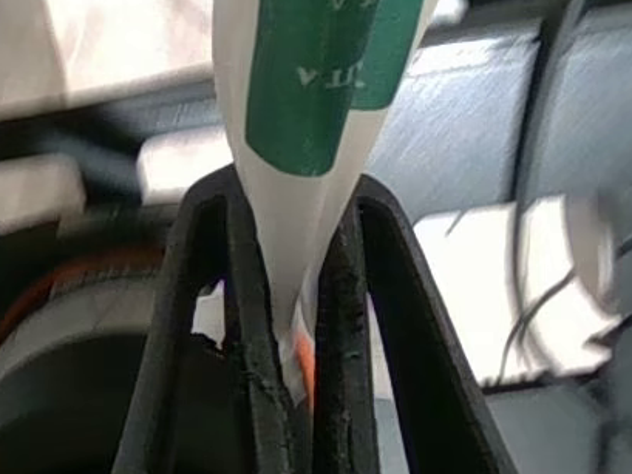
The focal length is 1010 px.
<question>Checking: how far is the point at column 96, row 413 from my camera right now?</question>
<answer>19.4 cm.</answer>
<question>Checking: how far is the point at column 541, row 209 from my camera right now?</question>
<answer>26.8 cm.</answer>
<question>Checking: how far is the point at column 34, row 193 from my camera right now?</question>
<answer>25.9 cm.</answer>
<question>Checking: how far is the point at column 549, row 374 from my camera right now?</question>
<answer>28.9 cm.</answer>
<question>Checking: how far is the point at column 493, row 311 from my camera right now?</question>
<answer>28.1 cm.</answer>
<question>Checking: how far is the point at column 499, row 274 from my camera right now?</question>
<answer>27.6 cm.</answer>
